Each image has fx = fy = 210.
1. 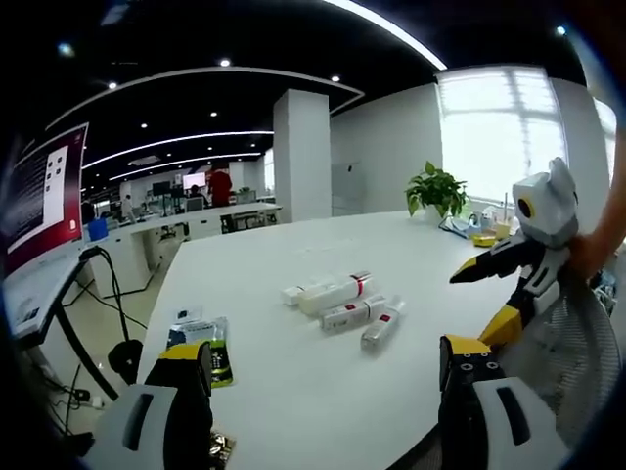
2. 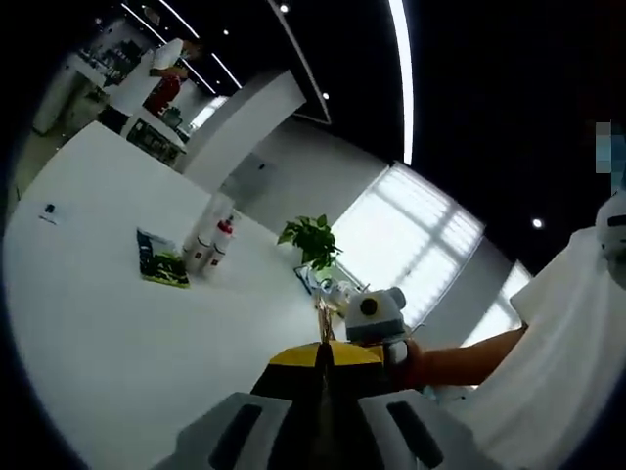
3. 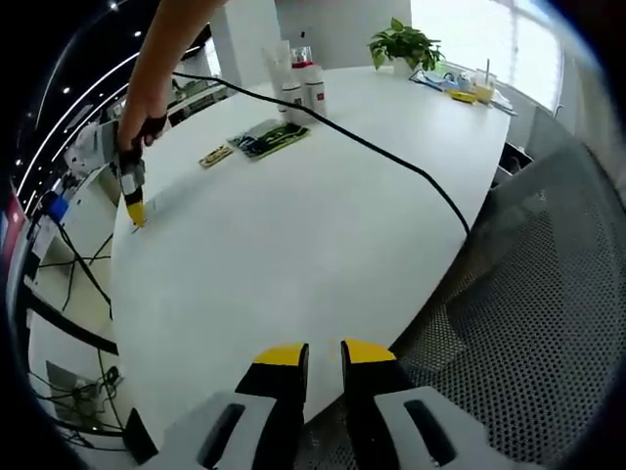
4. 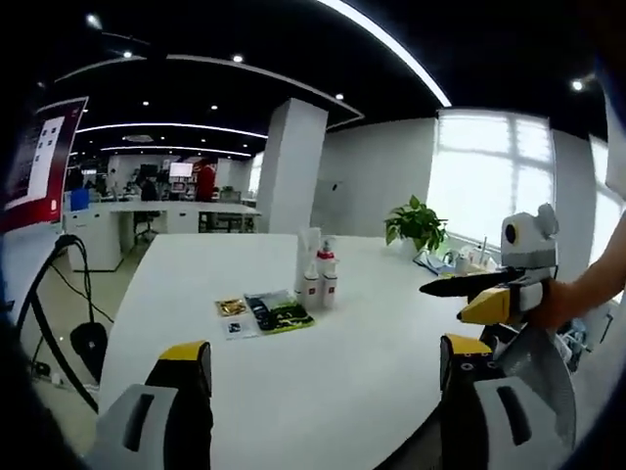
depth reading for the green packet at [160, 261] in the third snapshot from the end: 0.32 metres
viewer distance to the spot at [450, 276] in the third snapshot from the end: 2.32 metres
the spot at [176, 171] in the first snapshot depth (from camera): 4.72 metres
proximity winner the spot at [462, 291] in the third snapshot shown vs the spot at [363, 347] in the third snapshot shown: the spot at [363, 347] in the third snapshot shown
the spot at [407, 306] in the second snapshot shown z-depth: 2.39 metres
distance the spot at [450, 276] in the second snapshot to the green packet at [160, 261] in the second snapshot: 2.85 metres
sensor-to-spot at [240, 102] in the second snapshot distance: 2.12 metres
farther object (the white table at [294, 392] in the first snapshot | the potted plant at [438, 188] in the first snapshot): the potted plant
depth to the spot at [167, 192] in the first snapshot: 3.93 metres
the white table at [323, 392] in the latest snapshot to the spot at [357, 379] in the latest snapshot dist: 0.06 metres
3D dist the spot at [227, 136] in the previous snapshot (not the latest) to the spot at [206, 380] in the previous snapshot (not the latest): 0.46 metres
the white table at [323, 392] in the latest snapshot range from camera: 0.24 metres
